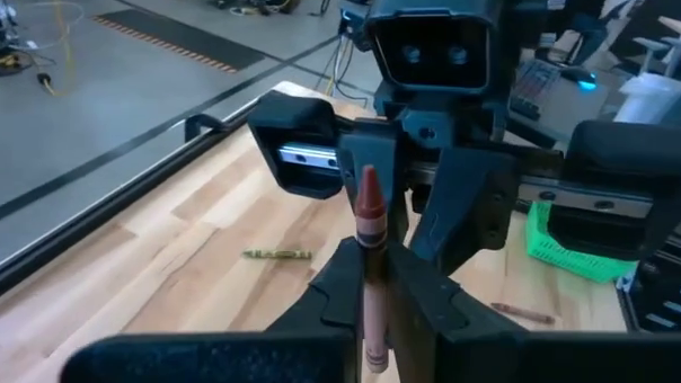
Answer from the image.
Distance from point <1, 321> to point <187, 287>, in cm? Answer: 17.7 centimetres
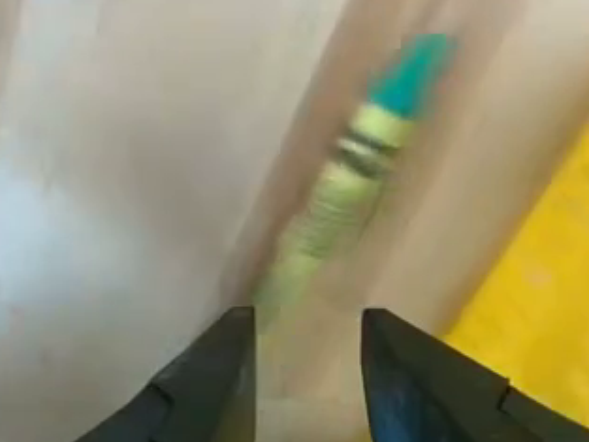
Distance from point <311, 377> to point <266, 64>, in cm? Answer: 7.9 centimetres
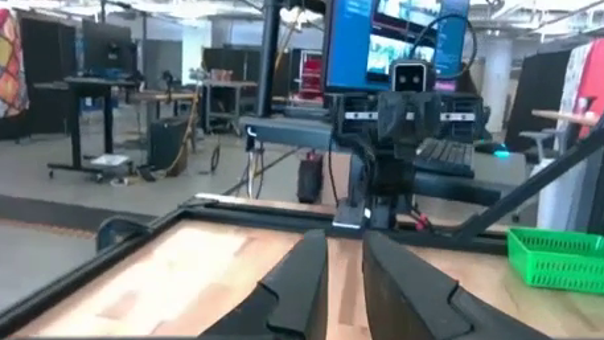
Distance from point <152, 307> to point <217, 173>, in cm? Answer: 414.2 centimetres
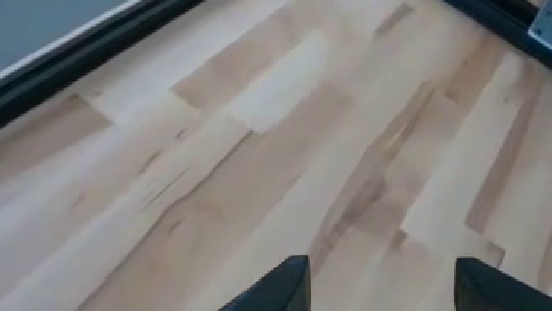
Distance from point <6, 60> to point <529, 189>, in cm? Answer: 148.3 centimetres
